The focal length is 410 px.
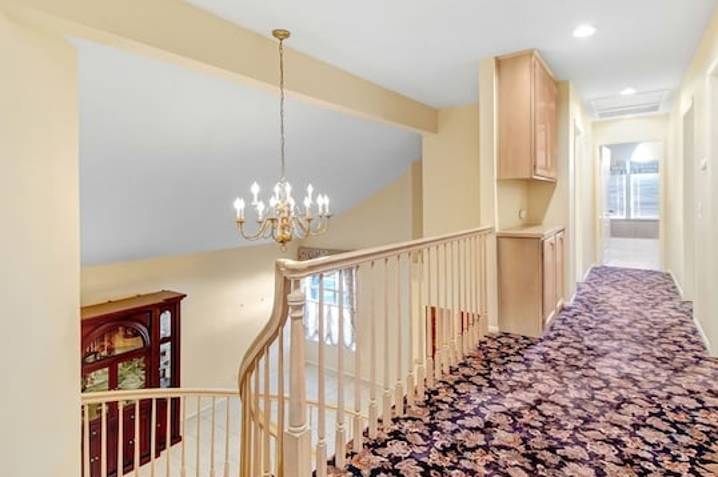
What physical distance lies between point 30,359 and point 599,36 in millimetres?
4315

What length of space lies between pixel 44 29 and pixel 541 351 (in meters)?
3.80

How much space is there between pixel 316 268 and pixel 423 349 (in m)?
1.31

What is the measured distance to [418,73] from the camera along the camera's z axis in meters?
3.94

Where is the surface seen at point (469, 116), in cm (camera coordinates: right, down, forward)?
(140, -156, 520)

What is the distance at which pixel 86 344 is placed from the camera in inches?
194

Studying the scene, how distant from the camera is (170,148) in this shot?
145 inches

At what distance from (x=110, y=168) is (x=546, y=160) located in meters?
4.00

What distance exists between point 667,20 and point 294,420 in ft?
11.8

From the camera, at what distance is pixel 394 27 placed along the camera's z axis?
9.52 feet

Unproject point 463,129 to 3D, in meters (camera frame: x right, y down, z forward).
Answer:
(1.34, -1.40, 5.25)

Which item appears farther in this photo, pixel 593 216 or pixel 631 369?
pixel 593 216

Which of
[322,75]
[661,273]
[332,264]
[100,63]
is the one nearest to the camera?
[332,264]

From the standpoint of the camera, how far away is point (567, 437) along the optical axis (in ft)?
6.95

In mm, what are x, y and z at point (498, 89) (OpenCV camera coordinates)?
(1241, -1328, 3629)

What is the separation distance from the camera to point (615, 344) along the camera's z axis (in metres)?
3.38

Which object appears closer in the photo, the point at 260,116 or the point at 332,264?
the point at 332,264

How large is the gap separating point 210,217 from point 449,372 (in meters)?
3.68

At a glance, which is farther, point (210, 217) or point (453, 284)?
point (210, 217)

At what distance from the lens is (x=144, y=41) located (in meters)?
2.29

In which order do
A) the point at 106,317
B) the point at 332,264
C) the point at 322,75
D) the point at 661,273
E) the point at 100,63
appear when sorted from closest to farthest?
the point at 332,264 → the point at 100,63 → the point at 322,75 → the point at 106,317 → the point at 661,273

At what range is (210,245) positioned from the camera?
616 cm

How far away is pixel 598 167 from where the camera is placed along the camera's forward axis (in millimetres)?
7036
